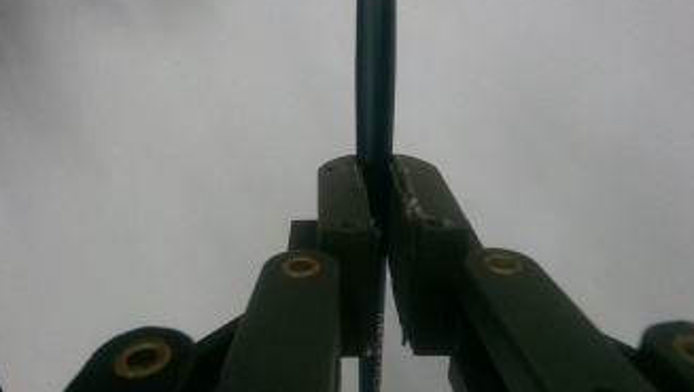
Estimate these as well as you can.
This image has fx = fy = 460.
**Question:** closest to cam between pixel [565, 212] and pixel [296, 126]?
**Answer:** Pixel [565, 212].

**Question:** Along the viewing direction, how far away is pixel [143, 304]? [inches]
**Answer:** 8.4 inches.

**Question:** pixel [357, 162] vs pixel [68, 234], which is further away
**Answer:** Pixel [68, 234].

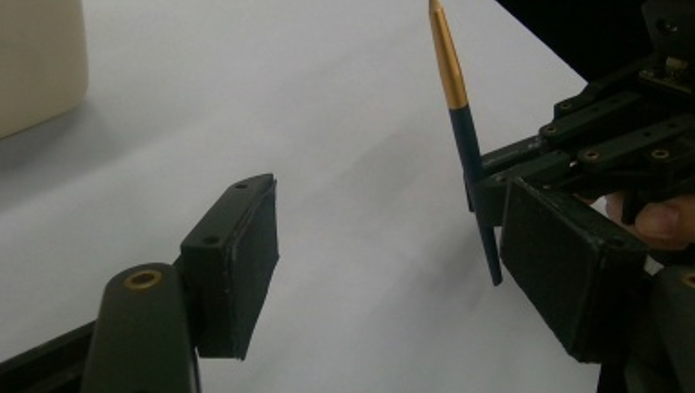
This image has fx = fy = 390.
**Question:** closest to cam between pixel [406, 234] and pixel [527, 107]?
**Answer:** Pixel [406, 234].

**Question:** Along the viewing direction, how far away is pixel [607, 133]? [inches]
**Answer:** 7.0 inches.

**Question:** pixel [391, 306] vs pixel [529, 40], which is further away
**Answer:** Pixel [529, 40].

